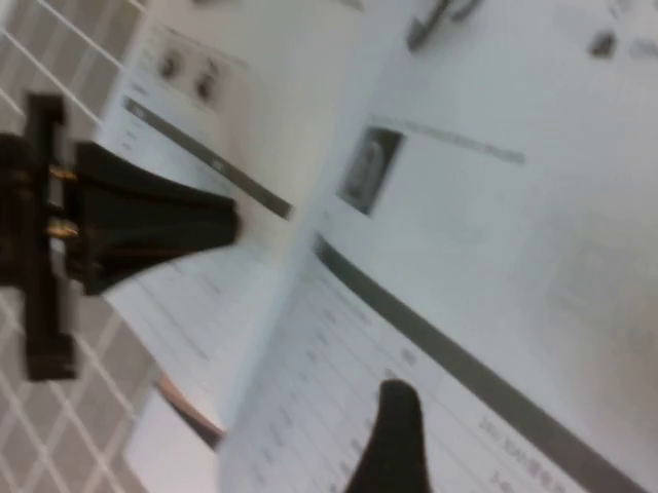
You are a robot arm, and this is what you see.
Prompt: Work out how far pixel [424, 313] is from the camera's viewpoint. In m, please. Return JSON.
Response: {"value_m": 0.241}

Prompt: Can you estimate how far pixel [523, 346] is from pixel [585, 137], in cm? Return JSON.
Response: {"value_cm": 7.6}

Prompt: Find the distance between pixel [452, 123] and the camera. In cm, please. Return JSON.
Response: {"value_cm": 24.6}

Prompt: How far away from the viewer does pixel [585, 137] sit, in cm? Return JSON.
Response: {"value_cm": 21.8}

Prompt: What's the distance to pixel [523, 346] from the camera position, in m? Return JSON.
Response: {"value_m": 0.220}

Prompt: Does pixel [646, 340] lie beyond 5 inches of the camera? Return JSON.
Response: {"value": true}

